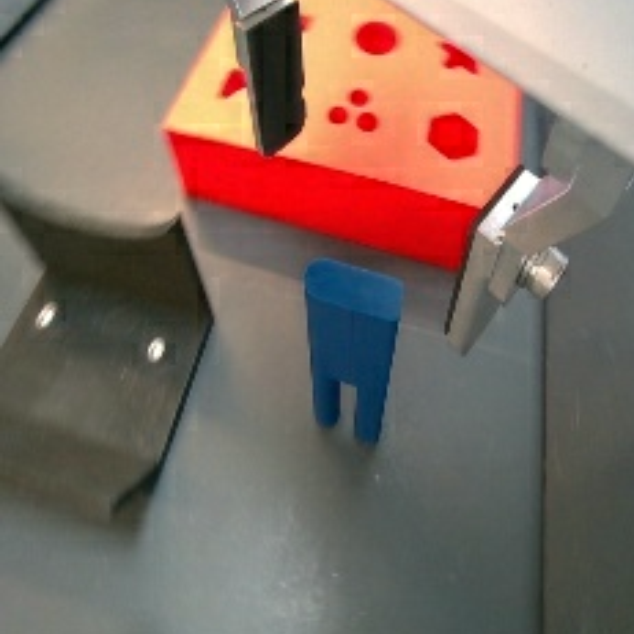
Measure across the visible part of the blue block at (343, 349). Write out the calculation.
True size ≈ 3.6 cm
Edge pixels: (310, 344), (392, 357)
Size in the image = √((392 − 310)² + (357 − 344)²) = 83 px
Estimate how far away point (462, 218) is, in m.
0.263
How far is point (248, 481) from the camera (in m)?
0.235
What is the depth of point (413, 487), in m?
0.234
